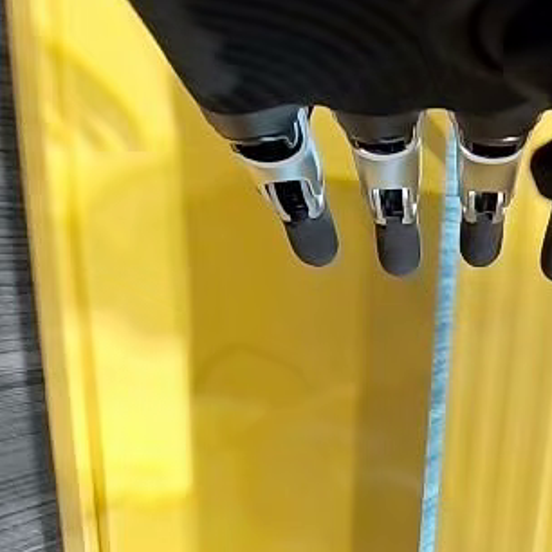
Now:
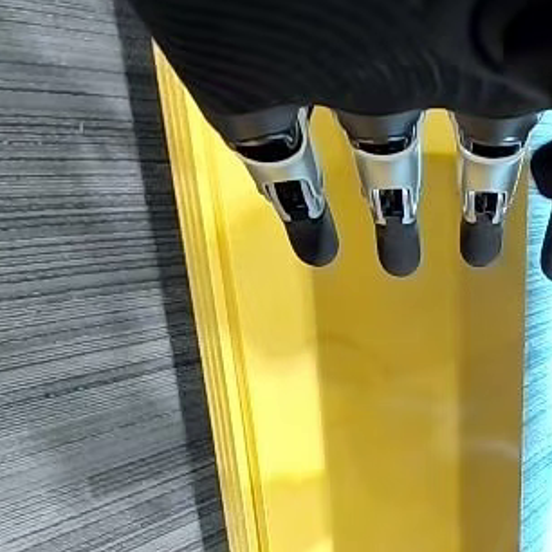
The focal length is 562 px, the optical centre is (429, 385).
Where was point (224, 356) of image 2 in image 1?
[70, 381]
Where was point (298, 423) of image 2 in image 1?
[161, 459]
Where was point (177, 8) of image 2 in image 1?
on the gripper
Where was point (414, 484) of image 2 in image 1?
[299, 525]
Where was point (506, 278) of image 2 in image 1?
[413, 312]
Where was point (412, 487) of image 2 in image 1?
[296, 529]
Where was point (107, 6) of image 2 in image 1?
out of view
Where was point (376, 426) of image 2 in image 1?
[257, 463]
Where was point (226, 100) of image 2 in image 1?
on the gripper
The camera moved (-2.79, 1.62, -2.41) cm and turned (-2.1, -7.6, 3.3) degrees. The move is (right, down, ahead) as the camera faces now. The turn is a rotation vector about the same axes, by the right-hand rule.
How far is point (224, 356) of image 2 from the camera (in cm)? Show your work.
Match in image 1: (70, 381)
Lens distortion: small
Without the rotation = (70, 381) rotated by (2.1, 7.6, -3.3) degrees = (167, 379)
Shift in x = 167 − 224 = -57 px
Pixels from centre = 167 − 429 = -262 px
Depth = (focal length × move right − pixels from centre × move ahead) / shift = (562 × (-2.79) − (-262) × (-2.41)) / (-57) = (-1567.98 − 631.42) / (-57) = -2199.4 / (-57) = 38.6 cm
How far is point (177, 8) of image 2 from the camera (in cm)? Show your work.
Match in image 1: it moves with the camera, so can't triangulate
Depth by eye ≈ 7.0 cm
